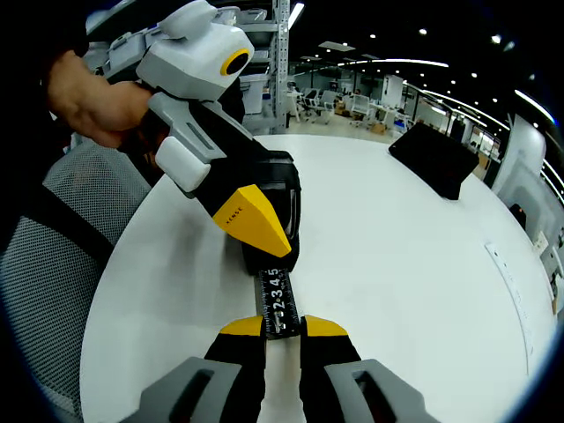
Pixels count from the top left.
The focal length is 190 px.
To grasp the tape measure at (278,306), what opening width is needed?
2.3 cm
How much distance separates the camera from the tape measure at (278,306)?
11.5 cm
